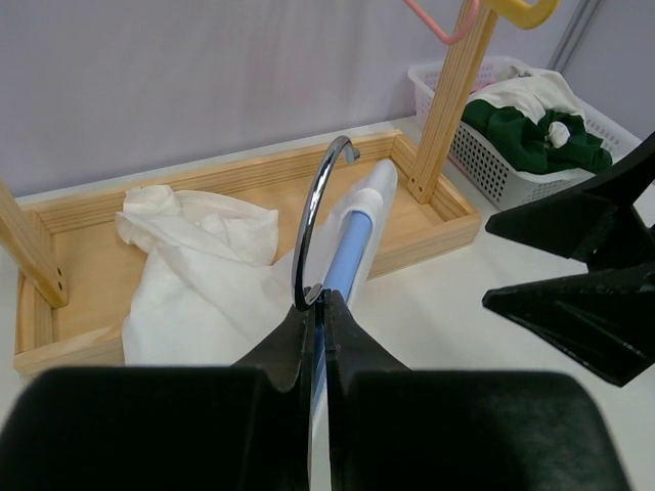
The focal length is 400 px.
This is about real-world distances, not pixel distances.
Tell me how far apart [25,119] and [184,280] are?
1.078 feet

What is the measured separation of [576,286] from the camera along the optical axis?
0.200 metres

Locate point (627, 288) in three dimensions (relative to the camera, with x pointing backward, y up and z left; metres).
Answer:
(-0.187, -0.019, -0.142)

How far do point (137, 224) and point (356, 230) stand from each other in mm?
378

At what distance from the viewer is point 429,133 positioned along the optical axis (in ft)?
1.855

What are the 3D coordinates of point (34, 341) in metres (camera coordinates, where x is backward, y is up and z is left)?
(-0.388, -0.091, 0.290)

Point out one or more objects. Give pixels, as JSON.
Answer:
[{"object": "blue hanger", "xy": [353, 256]}]

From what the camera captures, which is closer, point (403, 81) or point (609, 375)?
point (609, 375)

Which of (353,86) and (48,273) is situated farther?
(353,86)

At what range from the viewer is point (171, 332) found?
39.4cm

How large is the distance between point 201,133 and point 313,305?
59.6 cm

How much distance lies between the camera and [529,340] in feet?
1.609

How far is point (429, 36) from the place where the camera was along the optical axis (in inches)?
27.82

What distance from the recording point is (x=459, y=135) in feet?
2.161

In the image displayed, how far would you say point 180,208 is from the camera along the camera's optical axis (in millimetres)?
541

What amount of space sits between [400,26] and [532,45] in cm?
36.0

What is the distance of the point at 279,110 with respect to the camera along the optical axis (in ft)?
2.236

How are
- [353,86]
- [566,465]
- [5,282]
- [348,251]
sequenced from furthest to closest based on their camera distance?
[353,86], [5,282], [348,251], [566,465]
